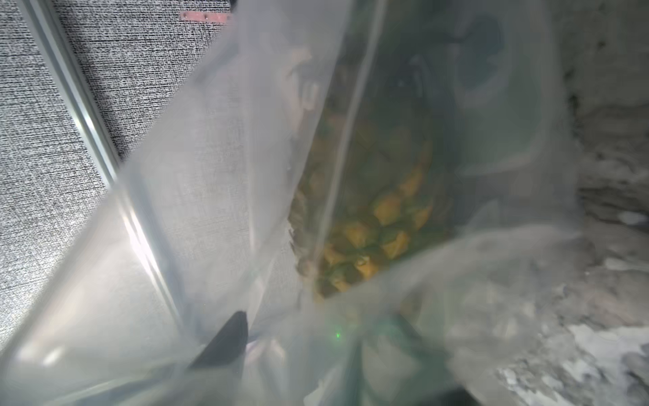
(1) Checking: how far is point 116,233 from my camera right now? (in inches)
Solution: 18.7 inches
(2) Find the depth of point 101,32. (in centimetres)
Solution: 39.2 centimetres
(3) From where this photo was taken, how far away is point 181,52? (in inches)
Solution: 17.2 inches
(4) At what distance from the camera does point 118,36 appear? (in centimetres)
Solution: 40.1 centimetres
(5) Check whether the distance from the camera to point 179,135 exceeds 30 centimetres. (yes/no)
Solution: yes
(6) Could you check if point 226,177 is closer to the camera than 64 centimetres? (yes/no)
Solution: yes
